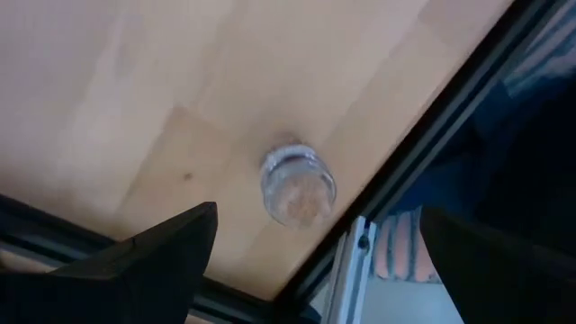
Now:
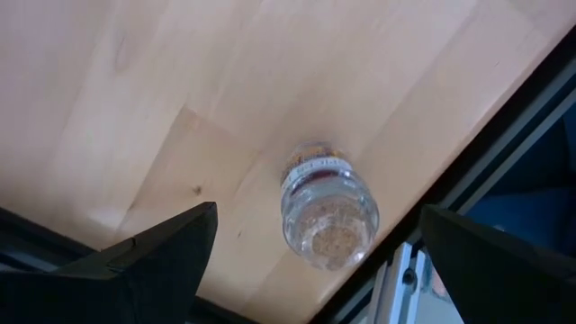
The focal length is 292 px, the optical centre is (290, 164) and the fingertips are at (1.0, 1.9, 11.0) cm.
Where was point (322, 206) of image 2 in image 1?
[294, 182]
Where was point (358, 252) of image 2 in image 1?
[321, 215]
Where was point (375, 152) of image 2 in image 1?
[334, 142]
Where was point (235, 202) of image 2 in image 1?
[221, 184]
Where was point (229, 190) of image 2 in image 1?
[216, 175]
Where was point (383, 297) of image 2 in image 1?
[342, 264]
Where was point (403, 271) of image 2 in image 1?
[358, 239]
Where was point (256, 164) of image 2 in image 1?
[237, 152]
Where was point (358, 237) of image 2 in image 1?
[321, 203]
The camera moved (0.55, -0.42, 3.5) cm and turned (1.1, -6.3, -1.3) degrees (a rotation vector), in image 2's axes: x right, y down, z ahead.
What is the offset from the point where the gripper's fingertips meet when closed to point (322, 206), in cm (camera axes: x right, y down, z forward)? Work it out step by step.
In image 1: (294, 182)
Lens distortion: small
Without the rotation = (294, 182) rotated by (-1.1, 6.3, 1.3) degrees = (326, 188)
Shift in y = 188 - 206 = -18 px
Pixels from centre = 188 - 164 = 24 px
Depth = (focal length * move down - pixels from centre * move ahead) / shift = (292 * (-0.42) - 24 * 3.5) / (-18) = (-122.64 - 84) / (-18) = -206.64 / (-18) = 11.5 cm
Right of the camera = (x - centre x) * depth / focal length = (322 - 290) * 11.5 / 292 = 1.3 cm
Down from the camera = (y - centre y) * depth / focal length = (206 - 164) * 11.5 / 292 = 1.7 cm
Offset = (right, down, depth) - fingertips = (1.3, 1.7, 11.5) - (1.0, 1.9, 11.0) = (0.3, -0.2, 0.5) cm
Between the fingers? maybe
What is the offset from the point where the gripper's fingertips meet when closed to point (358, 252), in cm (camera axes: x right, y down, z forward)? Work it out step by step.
In image 1: (321, 215)
Lens distortion: small
Without the rotation = (321, 215) rotated by (-1.1, 6.3, 1.3) degrees = (353, 223)
Shift in y = 223 - 252 = -29 px
Pixels from centre = 223 - 164 = 59 px
Depth = (focal length * move down - pixels from centre * move ahead) / shift = (292 * (-0.42) - 59 * 3.5) / (-29) = (-122.64 - 206.5) / (-29) = -329.14 / (-29) = 11.3 cm
Right of the camera = (x - centre x) * depth / focal length = (358 - 290) * 11.3 / 292 = 2.6 cm
Down from the camera = (y - centre y) * depth / focal length = (252 - 164) * 11.3 / 292 = 3.4 cm
Offset = (right, down, depth) - fingertips = (2.6, 3.4, 11.3) - (1.0, 1.9, 11.0) = (1.6, 1.5, 0.3) cm
Between the fingers? maybe
